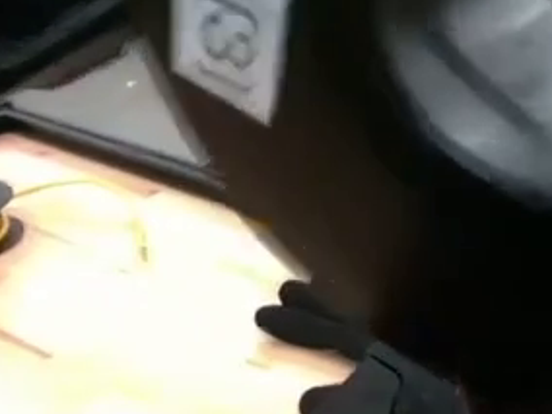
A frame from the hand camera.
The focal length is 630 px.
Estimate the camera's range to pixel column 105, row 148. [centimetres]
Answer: 60 cm.
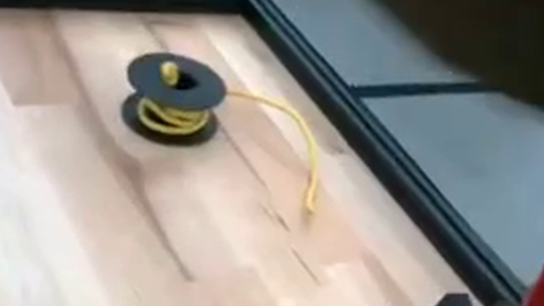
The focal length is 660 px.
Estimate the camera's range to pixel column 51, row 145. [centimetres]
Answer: 46 cm.
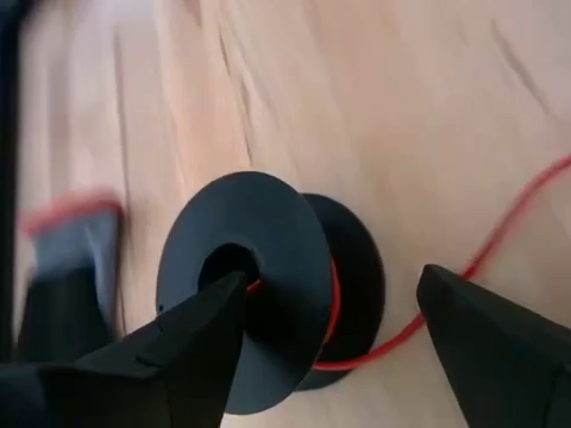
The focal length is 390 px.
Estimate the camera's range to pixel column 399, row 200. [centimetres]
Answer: 12 cm.
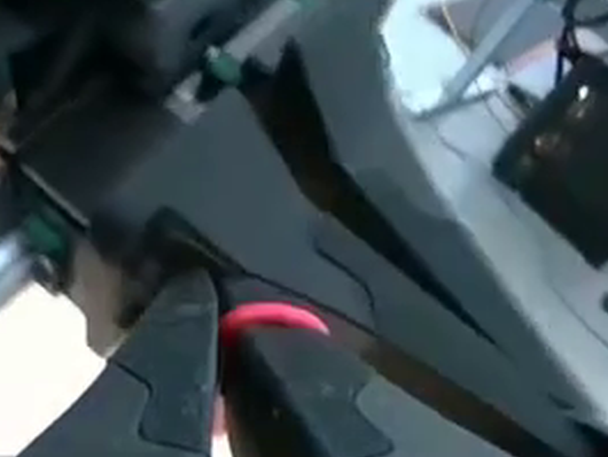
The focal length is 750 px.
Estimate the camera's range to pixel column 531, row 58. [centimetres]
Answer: 329 cm.
